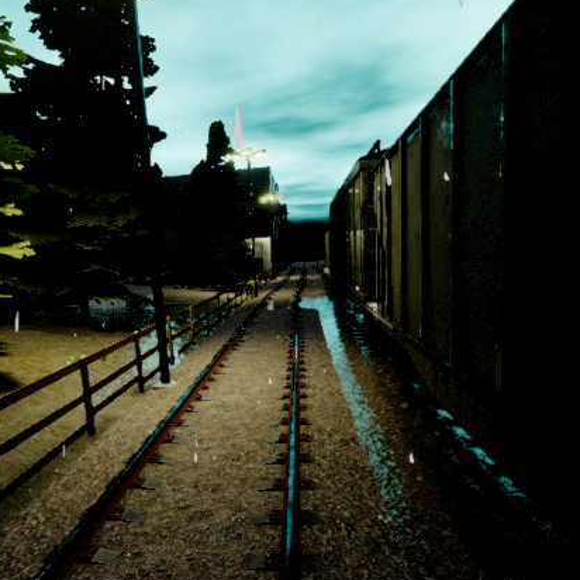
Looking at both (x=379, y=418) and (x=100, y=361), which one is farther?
(x=100, y=361)

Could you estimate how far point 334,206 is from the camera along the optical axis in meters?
19.2

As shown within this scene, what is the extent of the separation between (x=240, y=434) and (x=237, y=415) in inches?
33.6

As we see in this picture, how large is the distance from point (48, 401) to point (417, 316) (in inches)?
271

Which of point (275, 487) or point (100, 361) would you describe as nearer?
point (275, 487)

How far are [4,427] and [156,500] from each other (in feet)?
11.6

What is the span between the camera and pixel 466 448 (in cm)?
581

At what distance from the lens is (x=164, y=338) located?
32.7 feet

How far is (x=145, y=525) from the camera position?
4.46m

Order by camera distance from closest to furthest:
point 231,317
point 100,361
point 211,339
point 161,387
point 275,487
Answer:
point 275,487
point 161,387
point 100,361
point 211,339
point 231,317

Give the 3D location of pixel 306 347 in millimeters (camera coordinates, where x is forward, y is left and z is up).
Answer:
(13516, -443, -1749)

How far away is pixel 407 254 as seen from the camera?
6.99 meters

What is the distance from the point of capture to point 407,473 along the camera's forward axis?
5658mm

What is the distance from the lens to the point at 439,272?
214 inches

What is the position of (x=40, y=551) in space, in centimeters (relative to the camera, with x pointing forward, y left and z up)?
(400, 248, -260)

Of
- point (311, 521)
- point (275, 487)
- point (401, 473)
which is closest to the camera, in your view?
point (311, 521)

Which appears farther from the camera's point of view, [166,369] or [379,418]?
[166,369]

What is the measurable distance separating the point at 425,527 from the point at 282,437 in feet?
8.38

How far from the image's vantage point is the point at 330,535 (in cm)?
431

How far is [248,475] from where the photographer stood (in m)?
5.59

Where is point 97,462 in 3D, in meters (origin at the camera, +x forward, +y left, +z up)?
(6.07, 2.79, -2.52)

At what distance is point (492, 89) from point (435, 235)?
1861 mm

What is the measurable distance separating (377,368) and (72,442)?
6905 millimetres
